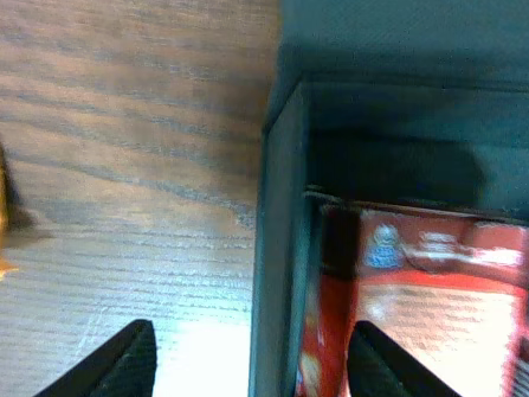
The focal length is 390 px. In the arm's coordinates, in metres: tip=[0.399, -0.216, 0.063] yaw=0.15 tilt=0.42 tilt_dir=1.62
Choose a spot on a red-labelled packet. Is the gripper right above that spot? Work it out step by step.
Red-labelled packet: at (447, 262)
Where the gripper would land: (239, 278)
Gap right in the image ≈ 0.063 m
Gap up in the image ≈ 0.017 m
Image right, in the arm's axes = (cos(yaw), sin(yaw)) = (cos(0.15), sin(0.15)) = (0.989, 0.149)
Image up, in the arm's axes = (-sin(yaw), cos(yaw)) = (-0.149, 0.989)
Move = gap right × image right + gap up × image up = 0.063 × (0.989, 0.149) + 0.017 × (-0.149, 0.989) = (0.060, 0.026) m
Target = tip + move = (0.399, -0.216) + (0.060, 0.026) = (0.459, -0.190) m
Distance to move = √(0.060² + 0.026²) = 0.065 m
Lined up (within 0.02 m)? 0.065 ≥ 0.02, so no
